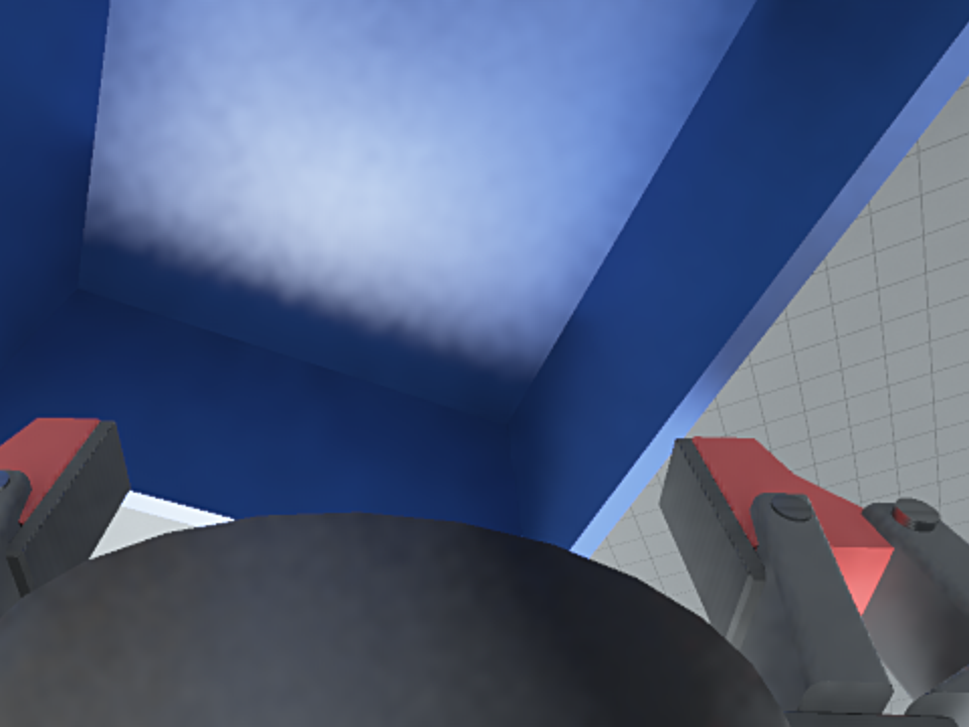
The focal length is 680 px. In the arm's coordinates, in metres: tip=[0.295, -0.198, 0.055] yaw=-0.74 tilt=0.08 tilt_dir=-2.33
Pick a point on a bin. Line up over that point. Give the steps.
Bin: at (384, 231)
Going straight down, the gripper lands at: (407, 262)
Error right in the picture ≈ -0.005 m
Error up in the picture ≈ 0.008 m
Picture right, in the arm's axes = (cos(yaw), sin(yaw)) = (cos(-0.74), sin(-0.74)) = (0.738, -0.674)
Picture up, in the arm's axes = (-sin(yaw), cos(yaw)) = (0.674, 0.738)
Move = error right · picture right + error up · picture up = -0.005 · (0.738, -0.674) + 0.008 · (0.674, 0.738) = (0.002, 0.009) m
New position = tip + move = (0.295, -0.198) + (0.002, 0.009) = (0.297, -0.189) m
Distance to move = √(0.002² + 0.009²) = 0.009 m
Lined up before moving (within 0.02 m)? 0.009 < 0.02, so yes
